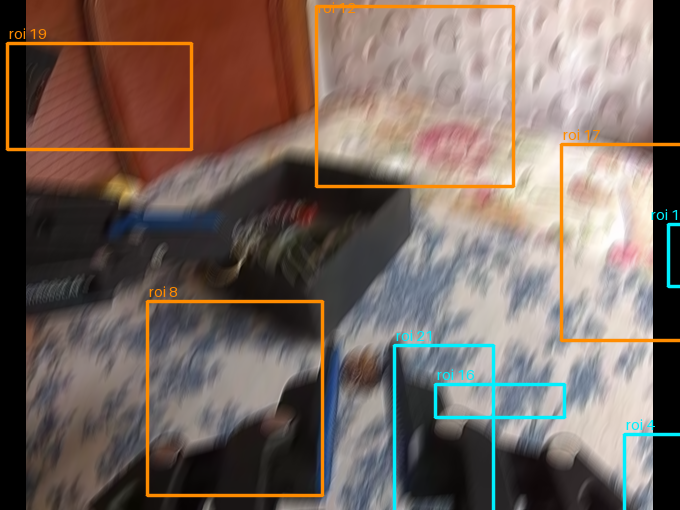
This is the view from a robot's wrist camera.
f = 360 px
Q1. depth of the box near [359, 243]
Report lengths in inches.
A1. around 8.8 inches

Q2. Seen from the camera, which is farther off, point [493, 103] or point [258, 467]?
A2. point [493, 103]

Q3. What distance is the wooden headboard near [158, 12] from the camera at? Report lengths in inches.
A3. around 30.0 inches

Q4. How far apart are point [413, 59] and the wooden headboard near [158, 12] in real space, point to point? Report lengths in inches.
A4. around 60.8 inches

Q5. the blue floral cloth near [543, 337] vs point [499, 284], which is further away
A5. point [499, 284]

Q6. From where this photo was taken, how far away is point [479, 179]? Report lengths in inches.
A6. around 36.0 inches

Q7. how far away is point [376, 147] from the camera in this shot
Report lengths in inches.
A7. around 44.3 inches

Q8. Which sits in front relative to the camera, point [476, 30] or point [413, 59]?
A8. point [476, 30]

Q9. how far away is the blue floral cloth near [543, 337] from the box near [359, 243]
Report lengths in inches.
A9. around 5.4 inches

